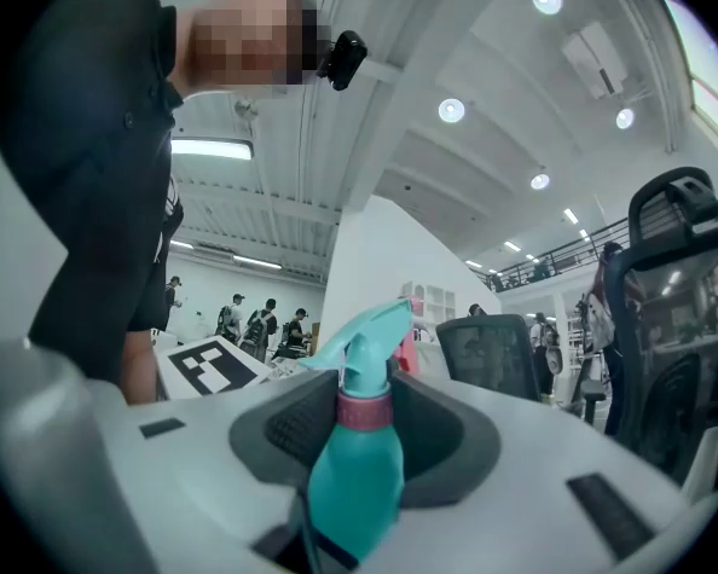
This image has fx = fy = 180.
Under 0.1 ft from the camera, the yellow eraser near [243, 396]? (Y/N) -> I can't answer that: there isn't a yellow eraser in the photo.
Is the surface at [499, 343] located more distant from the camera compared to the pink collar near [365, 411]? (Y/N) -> Y
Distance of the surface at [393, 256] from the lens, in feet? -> 9.9 ft from the camera.
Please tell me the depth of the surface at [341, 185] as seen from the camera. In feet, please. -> That's 6.7 ft.
